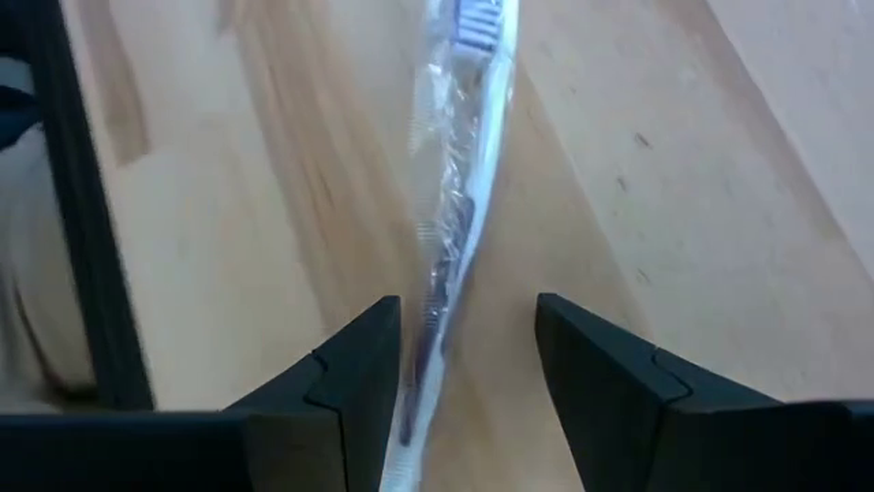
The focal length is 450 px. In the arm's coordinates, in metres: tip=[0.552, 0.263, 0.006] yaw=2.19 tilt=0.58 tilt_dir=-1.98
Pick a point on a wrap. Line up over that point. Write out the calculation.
Wrap: at (409, 409)
Going straight down, the gripper lands at: (477, 318)
Gap right in the picture ≈ -0.016 m
Gap up in the picture ≈ -0.021 m
Picture right, in the arm's axes = (cos(yaw), sin(yaw)) = (cos(2.19), sin(2.19)) = (-0.580, 0.814)
Picture up, in the arm's axes = (-sin(yaw), cos(yaw)) = (-0.814, -0.580)
Move = gap right × picture right + gap up × picture up = -0.016 × (-0.580, 0.814) + (-0.021) × (-0.814, -0.580) = (0.026, -0.001) m
New position = tip + move = (0.552, 0.263) + (0.026, -0.001) = (0.578, 0.262) m
Distance to move = √(0.026² + (-0.001)²) = 0.026 m
Already lined up (within 0.02 m)? 0.026 ≥ 0.02, so no
